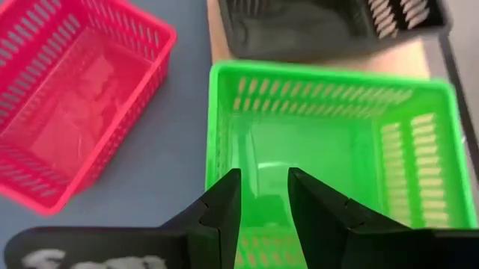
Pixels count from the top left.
Query: How far forward is the green basket at <361, 128>, measured from the fingertips along where the gripper points? Tell me briefly.
Result: Around 10.3 cm forward.
Query: How far ahead of the fingertips, along the gripper's axis, is the red basket at <85, 48>? Tell me briefly.
Result: The red basket at <85, 48>: 15.2 cm.
Query: Lining up with the red basket at <85, 48> — what's the left/right and up/down move for the gripper? Tell me briefly.
Result: Roughly 16.0 cm to the left and 5.5 cm up.
Query: The black basket at <281, 30>: still ahead of the fingertips after they advance 30 cm in the direction they face? Yes or no?
Result: No.
Query: do i go right to grab the green basket at <361, 128>? Yes or no?
Result: Yes.
Query: Should the TCP slide left or right to align with the black basket at <281, 30>? Tell me briefly.
Result: Right, that's it.
